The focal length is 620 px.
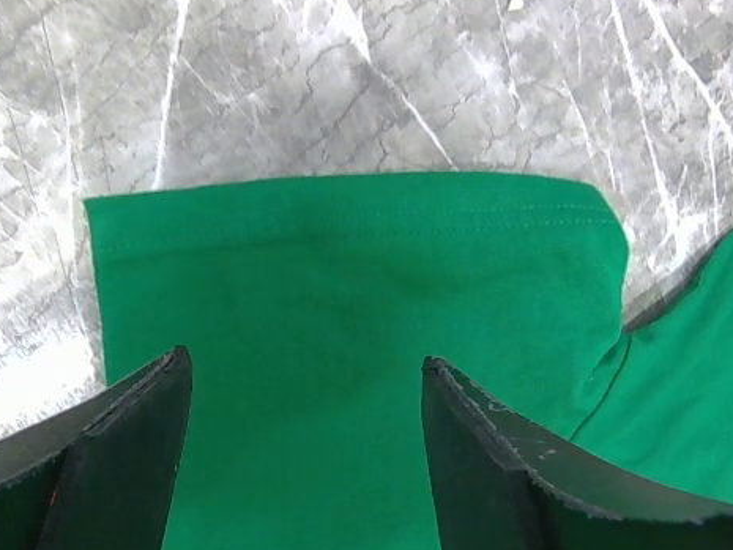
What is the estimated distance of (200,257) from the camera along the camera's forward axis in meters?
0.19

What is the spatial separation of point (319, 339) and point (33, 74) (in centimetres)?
11.5

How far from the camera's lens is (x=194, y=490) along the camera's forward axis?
185 millimetres

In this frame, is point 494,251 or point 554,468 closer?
point 554,468

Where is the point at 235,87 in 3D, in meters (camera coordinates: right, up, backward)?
(-0.041, 0.058, -0.190)

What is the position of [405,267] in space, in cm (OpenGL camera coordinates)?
(1.3, 0.2, -20.4)

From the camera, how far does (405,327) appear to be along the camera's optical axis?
0.20 meters

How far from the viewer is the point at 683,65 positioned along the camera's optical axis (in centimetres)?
23.8

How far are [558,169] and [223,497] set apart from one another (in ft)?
0.52

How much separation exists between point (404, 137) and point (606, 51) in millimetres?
85

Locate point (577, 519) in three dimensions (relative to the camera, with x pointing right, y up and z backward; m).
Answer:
(0.020, -0.023, -0.058)

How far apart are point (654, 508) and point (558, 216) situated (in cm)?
16.1

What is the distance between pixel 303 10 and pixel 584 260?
12.4 centimetres

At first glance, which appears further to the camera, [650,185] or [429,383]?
[650,185]

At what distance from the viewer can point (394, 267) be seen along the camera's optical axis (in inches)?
8.00

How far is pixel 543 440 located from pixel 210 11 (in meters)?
0.16

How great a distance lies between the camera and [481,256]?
209 mm

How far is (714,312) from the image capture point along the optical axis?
9.29 inches

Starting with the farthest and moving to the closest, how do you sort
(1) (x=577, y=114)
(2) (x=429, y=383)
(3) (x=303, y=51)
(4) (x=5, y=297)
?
(1) (x=577, y=114)
(3) (x=303, y=51)
(4) (x=5, y=297)
(2) (x=429, y=383)

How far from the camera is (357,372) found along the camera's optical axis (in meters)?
0.20

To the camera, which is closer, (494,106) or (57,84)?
(57,84)

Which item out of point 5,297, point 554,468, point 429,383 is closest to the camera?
point 554,468

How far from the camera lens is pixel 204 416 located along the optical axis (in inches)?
7.33
